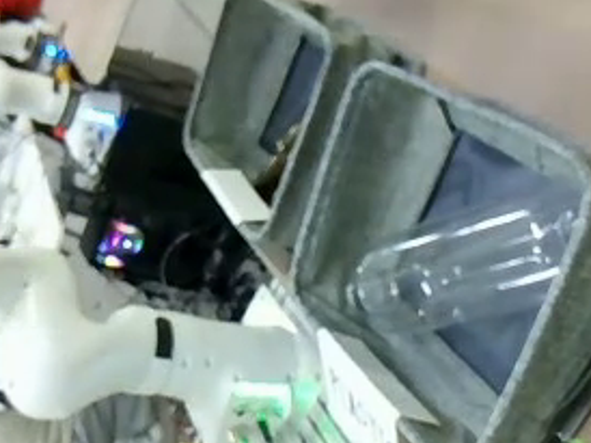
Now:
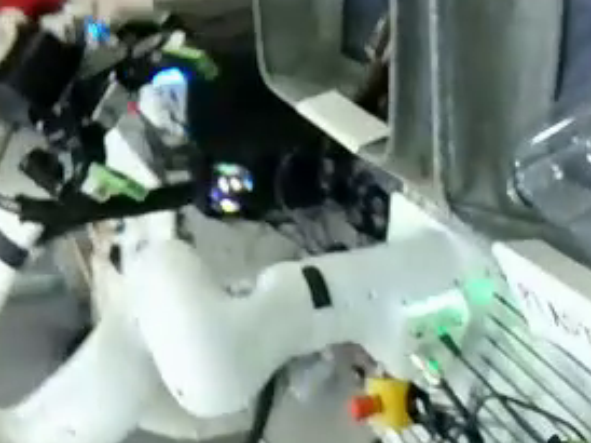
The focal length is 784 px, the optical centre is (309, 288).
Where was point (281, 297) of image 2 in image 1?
[130, 333]
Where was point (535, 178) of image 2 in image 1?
[375, 290]
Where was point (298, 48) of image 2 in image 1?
[223, 125]
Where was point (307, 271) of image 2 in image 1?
[160, 321]
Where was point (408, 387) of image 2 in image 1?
out of view
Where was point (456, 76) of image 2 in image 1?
[338, 183]
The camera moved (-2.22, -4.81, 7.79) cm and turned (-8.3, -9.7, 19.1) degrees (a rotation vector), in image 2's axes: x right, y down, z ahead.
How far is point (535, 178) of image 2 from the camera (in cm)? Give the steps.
Match in image 1: (375, 290)
Lens distortion: too large to triangulate
Depth ≈ 53.8 cm
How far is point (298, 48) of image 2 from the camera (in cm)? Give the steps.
Match in image 1: (223, 125)
Lens distortion: too large to triangulate
Depth ≈ 89.1 cm
